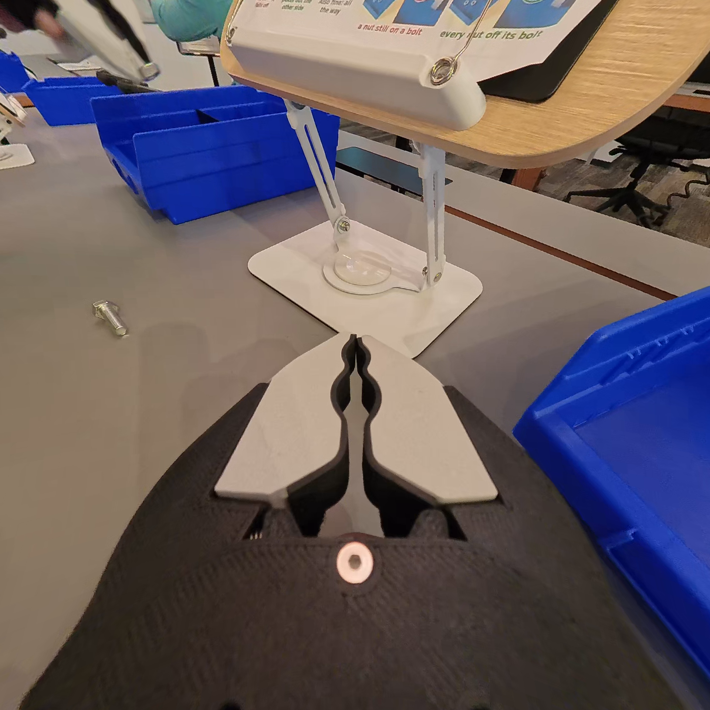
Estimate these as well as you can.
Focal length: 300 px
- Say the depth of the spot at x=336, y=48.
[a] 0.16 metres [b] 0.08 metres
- a
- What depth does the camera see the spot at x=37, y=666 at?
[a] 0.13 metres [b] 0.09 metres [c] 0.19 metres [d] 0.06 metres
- a
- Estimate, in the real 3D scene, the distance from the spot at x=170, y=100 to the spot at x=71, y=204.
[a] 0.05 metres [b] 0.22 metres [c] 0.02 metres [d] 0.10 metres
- b
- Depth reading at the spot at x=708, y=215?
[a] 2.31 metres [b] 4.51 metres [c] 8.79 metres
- a
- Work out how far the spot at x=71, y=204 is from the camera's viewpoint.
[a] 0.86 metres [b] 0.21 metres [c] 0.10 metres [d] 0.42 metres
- d
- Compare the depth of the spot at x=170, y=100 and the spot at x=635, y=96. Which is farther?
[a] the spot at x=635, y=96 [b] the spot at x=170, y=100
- b
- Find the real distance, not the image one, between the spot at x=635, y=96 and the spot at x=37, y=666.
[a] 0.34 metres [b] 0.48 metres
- a
